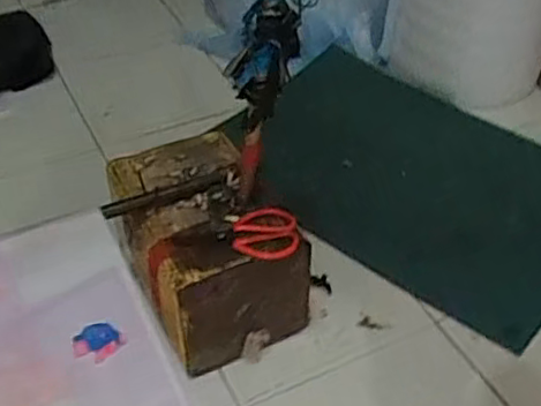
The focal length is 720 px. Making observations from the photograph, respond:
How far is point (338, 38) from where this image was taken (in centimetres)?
206.5

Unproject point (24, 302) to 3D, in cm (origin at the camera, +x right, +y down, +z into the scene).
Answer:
(-38.0, 15.4, 112.0)

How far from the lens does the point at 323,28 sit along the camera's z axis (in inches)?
78.46

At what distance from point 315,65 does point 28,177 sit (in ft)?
2.713

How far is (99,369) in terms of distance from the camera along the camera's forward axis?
112.5 cm

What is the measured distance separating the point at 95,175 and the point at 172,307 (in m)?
0.683

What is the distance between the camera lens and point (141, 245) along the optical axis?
1.185 meters

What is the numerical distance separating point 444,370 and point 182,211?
0.533 meters

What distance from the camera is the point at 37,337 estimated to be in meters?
1.120

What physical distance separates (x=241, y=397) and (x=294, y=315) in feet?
0.561

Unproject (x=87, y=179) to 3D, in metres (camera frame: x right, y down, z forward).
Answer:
(-0.431, -0.056, 1.699)

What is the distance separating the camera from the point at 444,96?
1873 mm

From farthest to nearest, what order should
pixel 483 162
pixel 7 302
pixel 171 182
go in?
1. pixel 483 162
2. pixel 171 182
3. pixel 7 302

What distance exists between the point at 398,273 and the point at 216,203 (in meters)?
0.596

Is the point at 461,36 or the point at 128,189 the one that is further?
the point at 461,36

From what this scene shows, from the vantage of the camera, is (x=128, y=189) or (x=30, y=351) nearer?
(x=30, y=351)

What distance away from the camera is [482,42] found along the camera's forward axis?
1.810 metres

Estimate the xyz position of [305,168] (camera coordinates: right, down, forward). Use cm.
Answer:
(8.4, -8.3, 174.5)

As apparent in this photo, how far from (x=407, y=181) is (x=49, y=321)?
97.2cm

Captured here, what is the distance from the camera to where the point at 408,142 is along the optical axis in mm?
1830

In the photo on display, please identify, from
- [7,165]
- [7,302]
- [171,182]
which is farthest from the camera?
[7,165]

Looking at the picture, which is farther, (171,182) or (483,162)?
(483,162)

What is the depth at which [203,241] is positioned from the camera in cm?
116.0
